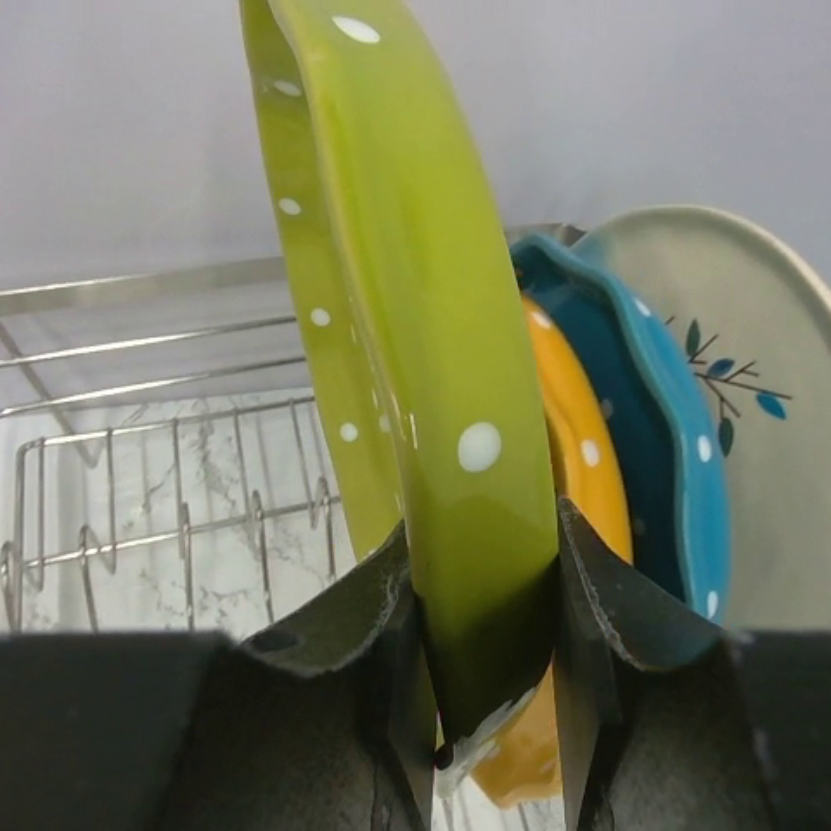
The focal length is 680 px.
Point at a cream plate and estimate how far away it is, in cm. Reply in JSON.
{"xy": [776, 354], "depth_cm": 21.6}
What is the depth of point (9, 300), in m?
0.28
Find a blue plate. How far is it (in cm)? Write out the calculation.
Location: (660, 423)
Edges: (577, 256), (723, 612)
Size in the image = sqrt((723 - 577)^2 + (612 - 256)^2) = 385 px
Actual size ≈ 11.6 cm
Depth = focal length * actual size / size in the image = 680 * 11.6 / 385 = 20.5 cm
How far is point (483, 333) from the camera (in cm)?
9.9
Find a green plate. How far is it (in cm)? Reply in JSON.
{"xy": [402, 286], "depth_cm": 9.5}
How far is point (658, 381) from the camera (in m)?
0.19
